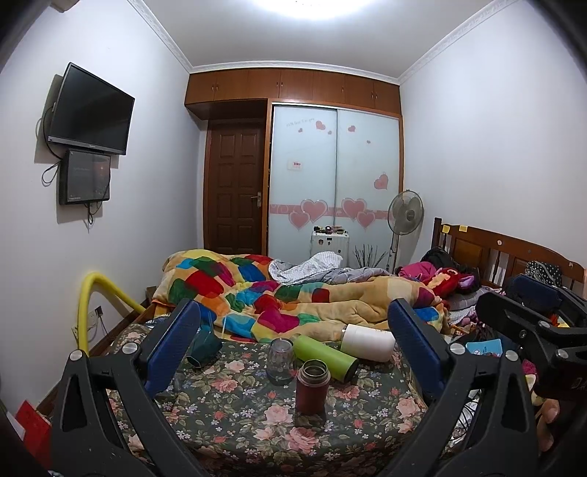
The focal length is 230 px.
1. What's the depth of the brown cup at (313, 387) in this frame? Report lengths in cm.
About 32.6cm
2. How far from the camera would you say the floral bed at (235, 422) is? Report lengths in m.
About 0.318m
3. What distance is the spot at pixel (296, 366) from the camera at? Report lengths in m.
About 0.500m
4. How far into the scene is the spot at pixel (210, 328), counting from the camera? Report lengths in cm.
About 75.5cm
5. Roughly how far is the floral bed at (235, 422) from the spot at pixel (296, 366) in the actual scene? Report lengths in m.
About 0.222m
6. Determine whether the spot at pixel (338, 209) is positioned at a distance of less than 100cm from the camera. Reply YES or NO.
NO
